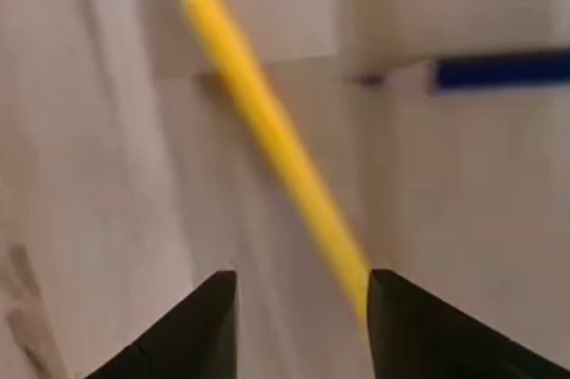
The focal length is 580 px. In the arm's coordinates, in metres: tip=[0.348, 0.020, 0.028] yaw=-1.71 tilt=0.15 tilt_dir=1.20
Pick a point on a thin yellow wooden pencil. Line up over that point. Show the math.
Thin yellow wooden pencil: at (218, 32)
Spot straight below the gripper: (319, 231)
Offset right in the image ≈ -0.024 m
Offset up in the image ≈ 0.046 m
Image right, in the arm's axes = (cos(yaw), sin(yaw)) = (cos(-1.71), sin(-1.71)) = (-0.139, -0.990)
Image up, in the arm's axes = (-sin(yaw), cos(yaw)) = (0.990, -0.139)
Move = offset right × image right + offset up × image up = -0.024 × (-0.139, -0.990) + 0.046 × (0.990, -0.139) = (0.049, 0.017) m
Target = tip + move = (0.348, 0.020) + (0.049, 0.017) = (0.397, 0.037) m
Distance to move = √(0.049² + 0.017²) = 0.052 m
Lined up already (within 0.02 m)? 0.052 ≥ 0.02, so no
